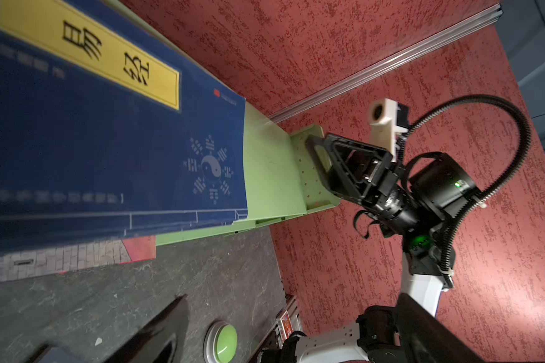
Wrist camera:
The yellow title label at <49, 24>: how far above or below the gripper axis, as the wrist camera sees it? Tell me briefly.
Just 109 millimetres up.
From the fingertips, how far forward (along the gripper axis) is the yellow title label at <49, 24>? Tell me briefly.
68 millimetres along the approach axis.
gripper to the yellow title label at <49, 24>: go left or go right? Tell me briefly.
Left for the yellow title label at <49, 24>.
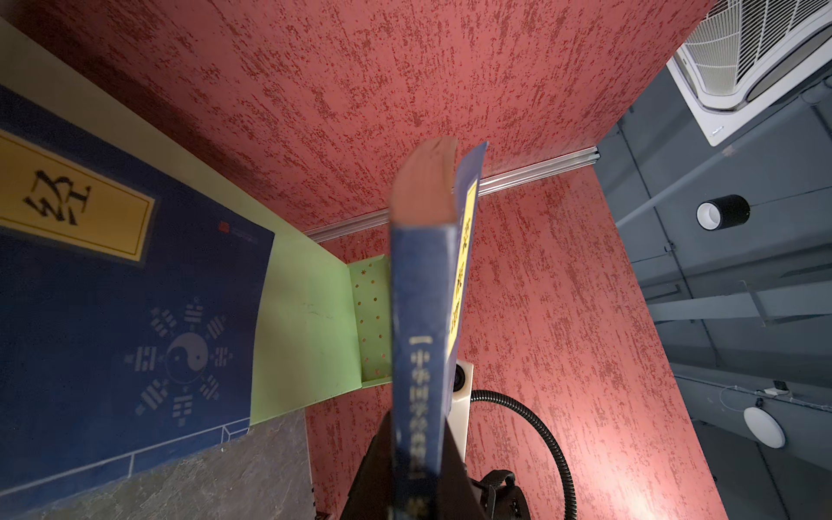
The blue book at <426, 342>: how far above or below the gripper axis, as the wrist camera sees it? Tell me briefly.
Just 51 millimetres up.
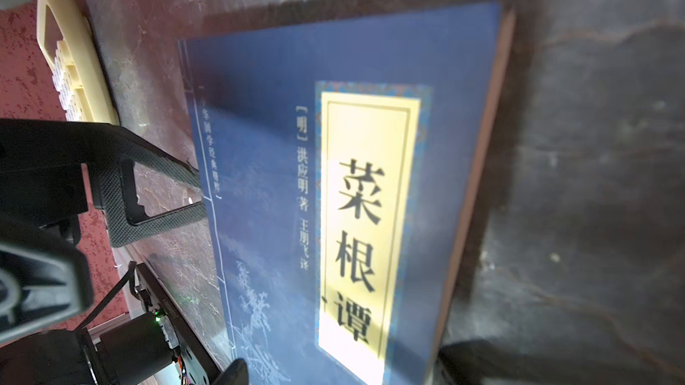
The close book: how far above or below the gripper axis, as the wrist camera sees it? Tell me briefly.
Just 77 millimetres up.
